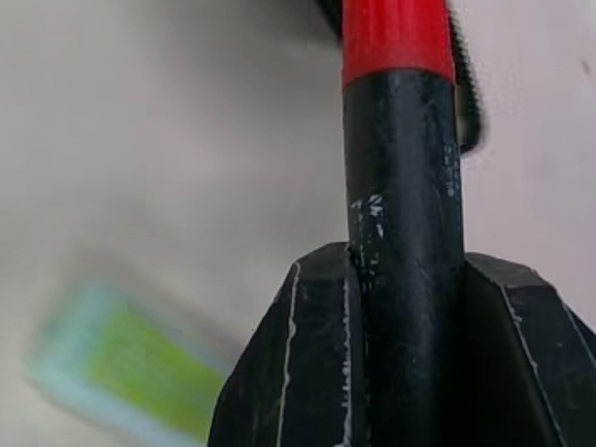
Prompt: Report the depth value at the spot at 408,321.
Response: 8.4 cm.

Prompt: Report the depth value at the spot at 116,375.
Response: 14.4 cm.

Prompt: Report the depth value at the spot at 442,167.
Response: 9.4 cm.

